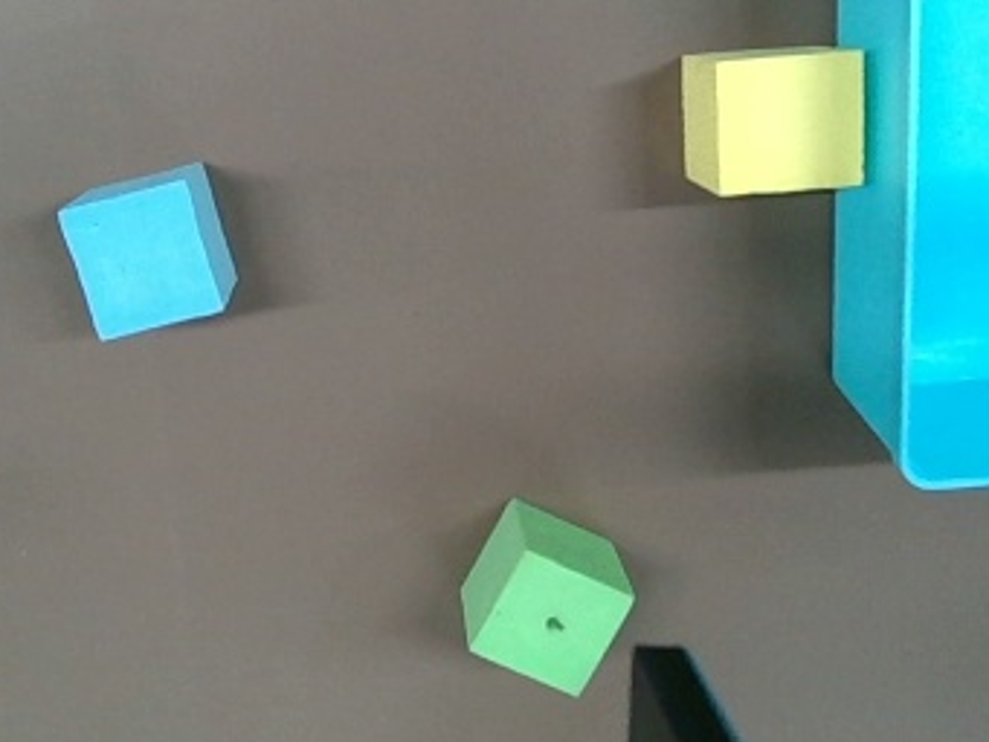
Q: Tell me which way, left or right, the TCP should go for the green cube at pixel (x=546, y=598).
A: right
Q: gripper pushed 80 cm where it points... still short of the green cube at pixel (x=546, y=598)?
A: no
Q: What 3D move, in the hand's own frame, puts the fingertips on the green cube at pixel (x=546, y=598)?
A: right by 9.1 cm, down by 14.3 cm, forward by 35.6 cm
